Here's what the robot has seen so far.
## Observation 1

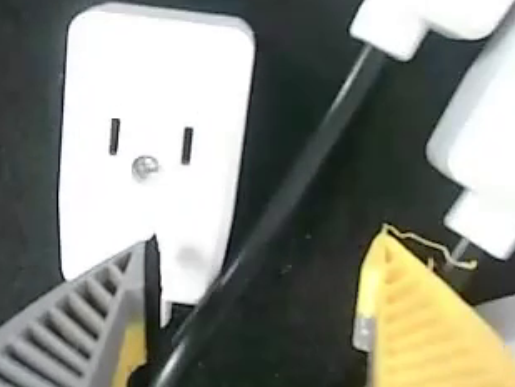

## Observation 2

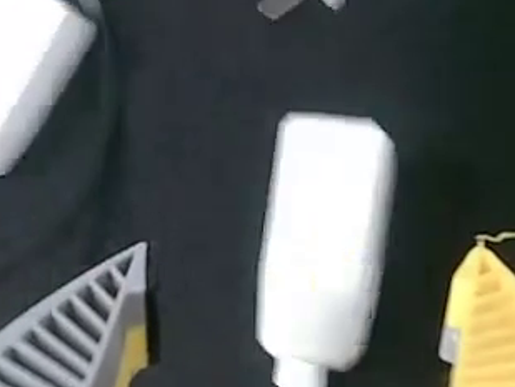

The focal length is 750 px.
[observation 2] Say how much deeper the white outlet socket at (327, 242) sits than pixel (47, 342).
2.6 inches
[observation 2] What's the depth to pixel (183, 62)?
8.2 inches
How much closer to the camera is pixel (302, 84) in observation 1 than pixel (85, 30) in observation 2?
1.8 inches
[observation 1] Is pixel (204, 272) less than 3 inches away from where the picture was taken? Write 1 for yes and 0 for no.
0
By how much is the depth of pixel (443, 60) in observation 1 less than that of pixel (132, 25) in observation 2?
2.2 inches
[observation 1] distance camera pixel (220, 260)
5.9 inches
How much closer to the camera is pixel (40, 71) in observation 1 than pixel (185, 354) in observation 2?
1.1 inches
